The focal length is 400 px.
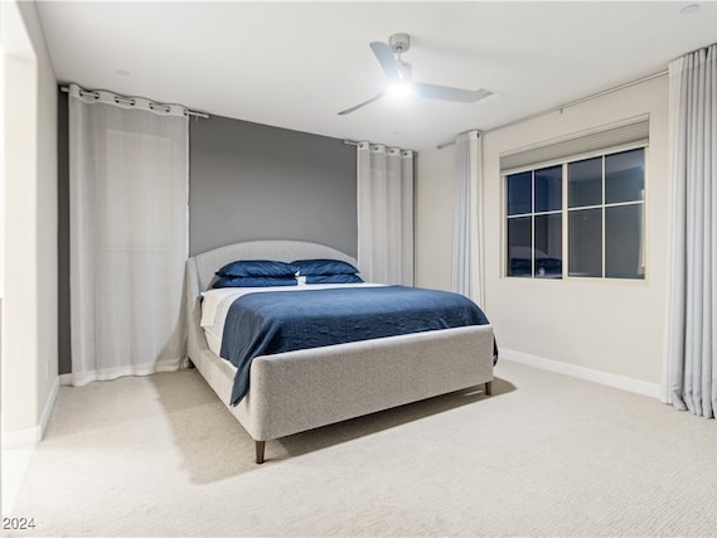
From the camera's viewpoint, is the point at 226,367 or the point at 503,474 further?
the point at 226,367

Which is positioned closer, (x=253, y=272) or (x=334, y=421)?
(x=334, y=421)

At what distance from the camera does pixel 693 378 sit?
8.69 ft

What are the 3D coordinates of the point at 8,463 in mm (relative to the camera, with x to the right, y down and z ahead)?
(-1775, 985, 2057)

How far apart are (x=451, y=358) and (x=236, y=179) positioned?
9.16 feet

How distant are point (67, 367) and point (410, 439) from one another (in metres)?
2.91

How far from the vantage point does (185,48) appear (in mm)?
2689

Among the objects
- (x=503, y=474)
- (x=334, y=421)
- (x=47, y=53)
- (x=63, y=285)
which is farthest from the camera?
(x=63, y=285)

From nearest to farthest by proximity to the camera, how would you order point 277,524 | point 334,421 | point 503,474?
point 277,524, point 503,474, point 334,421

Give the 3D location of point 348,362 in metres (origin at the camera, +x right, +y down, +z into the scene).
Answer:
(-0.06, 0.55, 2.35)

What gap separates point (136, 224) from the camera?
359cm

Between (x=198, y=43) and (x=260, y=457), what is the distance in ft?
8.43

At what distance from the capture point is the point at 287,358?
2.16 m

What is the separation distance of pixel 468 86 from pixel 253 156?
88.2 inches

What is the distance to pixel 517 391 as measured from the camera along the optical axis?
124 inches

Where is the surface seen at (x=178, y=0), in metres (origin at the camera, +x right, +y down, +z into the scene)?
(-0.98, -1.47, 2.20)

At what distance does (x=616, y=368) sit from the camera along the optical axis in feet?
10.6

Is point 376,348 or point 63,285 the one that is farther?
point 63,285

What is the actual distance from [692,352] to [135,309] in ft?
14.3

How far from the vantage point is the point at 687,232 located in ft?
8.87

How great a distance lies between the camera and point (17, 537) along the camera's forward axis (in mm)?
1510

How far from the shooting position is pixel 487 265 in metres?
4.35

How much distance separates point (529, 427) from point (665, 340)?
51.6 inches
